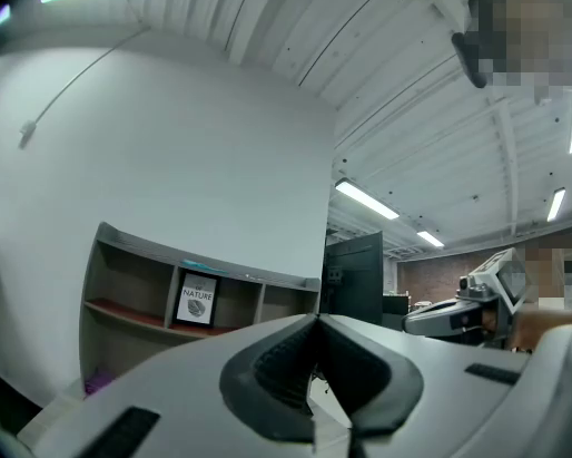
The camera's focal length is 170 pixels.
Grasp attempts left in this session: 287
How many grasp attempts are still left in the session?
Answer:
There are 287 grasp attempts left.
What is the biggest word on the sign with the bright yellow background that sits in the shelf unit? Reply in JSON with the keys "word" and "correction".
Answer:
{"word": "NATURE", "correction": "The sign's background is white, not bright yellow."}
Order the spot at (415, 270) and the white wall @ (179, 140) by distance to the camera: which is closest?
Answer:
white wall @ (179, 140)
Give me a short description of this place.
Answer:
This is a large indoor space with a tall white wall, a pale ribbed ceiling and bright strip lights. A mostly empty shelf unit stands against the wall, and there is some equipment off to the right. The robot's gripper fills much of the bottom of the view.
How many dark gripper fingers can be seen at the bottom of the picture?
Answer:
Two dark gripper fingers can be seen.
